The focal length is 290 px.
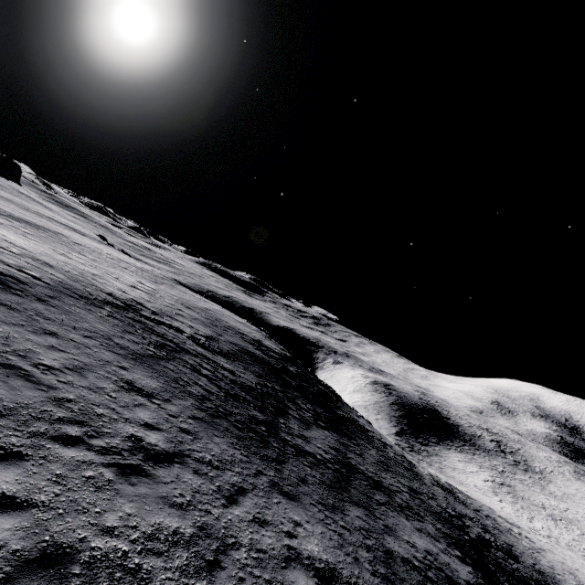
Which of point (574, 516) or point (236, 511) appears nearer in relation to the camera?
point (236, 511)

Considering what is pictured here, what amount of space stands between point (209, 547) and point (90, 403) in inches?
193

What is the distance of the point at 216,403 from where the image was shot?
13.1m

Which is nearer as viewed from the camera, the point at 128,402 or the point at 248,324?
the point at 128,402

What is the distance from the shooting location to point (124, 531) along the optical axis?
5590mm

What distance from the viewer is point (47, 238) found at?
81.7ft

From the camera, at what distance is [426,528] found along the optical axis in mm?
16281

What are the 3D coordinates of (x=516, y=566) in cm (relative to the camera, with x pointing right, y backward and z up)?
(1532, -1997, -1869)

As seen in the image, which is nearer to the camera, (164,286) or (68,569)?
(68,569)

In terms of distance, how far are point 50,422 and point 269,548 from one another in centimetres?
621

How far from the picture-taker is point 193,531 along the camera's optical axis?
655 cm

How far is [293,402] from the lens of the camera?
20.6m

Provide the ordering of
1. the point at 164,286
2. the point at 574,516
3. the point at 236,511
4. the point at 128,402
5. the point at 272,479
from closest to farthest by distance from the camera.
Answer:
the point at 236,511 < the point at 128,402 < the point at 272,479 < the point at 164,286 < the point at 574,516

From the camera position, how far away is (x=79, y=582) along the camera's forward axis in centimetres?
447

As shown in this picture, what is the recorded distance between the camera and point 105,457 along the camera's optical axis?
686cm

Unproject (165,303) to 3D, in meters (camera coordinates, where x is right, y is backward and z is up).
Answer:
(-10.24, -23.66, -0.85)

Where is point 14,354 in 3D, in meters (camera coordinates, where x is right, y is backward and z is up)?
(-7.76, -8.16, -1.72)

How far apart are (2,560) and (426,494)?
25234 millimetres

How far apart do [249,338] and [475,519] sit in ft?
80.1

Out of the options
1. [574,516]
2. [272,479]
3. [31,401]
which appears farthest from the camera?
[574,516]

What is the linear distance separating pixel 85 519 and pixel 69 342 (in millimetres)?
6961

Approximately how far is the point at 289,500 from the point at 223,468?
2.74 metres

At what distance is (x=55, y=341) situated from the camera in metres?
9.91
